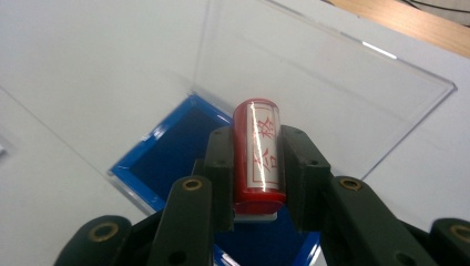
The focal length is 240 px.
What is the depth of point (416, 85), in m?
0.227
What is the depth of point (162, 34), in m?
0.249
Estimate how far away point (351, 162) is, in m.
0.185
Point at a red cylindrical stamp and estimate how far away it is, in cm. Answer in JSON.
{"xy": [258, 171], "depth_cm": 8.8}
